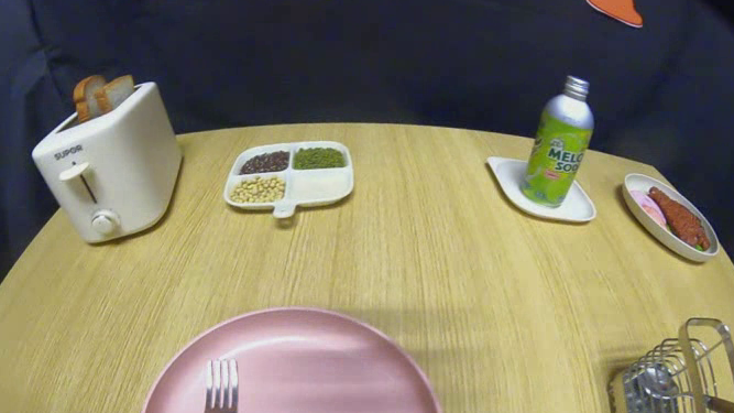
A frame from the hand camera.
i need the depth for the spot at (240, 395)
(Unit: inches) Format: JSON
Answer:
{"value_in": 8.1}
What is the depth value of the white toaster seen at (111, 163)? (Unit: inches) Format: JSON
Answer:
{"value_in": 12.1}
Distance of the metal fork seen at (218, 397) from the lens? (Unit: inches) Format: JSON
Answer:
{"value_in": 8.0}
In three-dimensional space, how far apart are the green bottle seen at (558, 148) and the white toaster seen at (111, 163)? (Unit: inches) Format: JSON
Answer:
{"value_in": 18.9}
